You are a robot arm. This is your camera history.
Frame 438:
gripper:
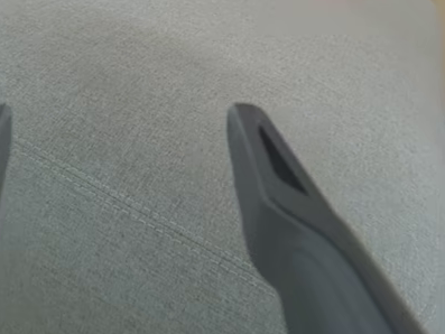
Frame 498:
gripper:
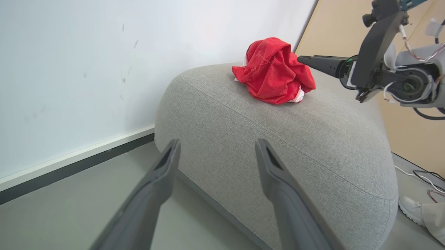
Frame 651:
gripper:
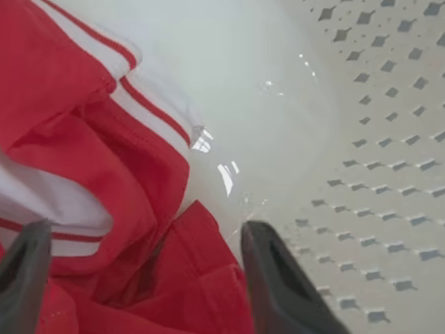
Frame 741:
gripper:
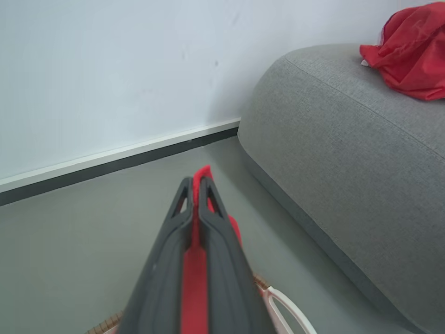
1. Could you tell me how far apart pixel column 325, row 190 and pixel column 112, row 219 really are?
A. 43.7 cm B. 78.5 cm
A
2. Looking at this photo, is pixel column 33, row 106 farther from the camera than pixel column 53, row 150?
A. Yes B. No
B
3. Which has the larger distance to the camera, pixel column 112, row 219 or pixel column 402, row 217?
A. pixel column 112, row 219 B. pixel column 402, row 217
A
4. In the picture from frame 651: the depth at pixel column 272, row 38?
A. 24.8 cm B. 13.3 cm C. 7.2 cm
A
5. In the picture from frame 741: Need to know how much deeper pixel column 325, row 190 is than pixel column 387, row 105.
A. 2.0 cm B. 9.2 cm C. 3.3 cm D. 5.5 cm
D
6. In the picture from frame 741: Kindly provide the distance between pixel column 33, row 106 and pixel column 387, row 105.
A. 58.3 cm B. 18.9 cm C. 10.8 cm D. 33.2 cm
A
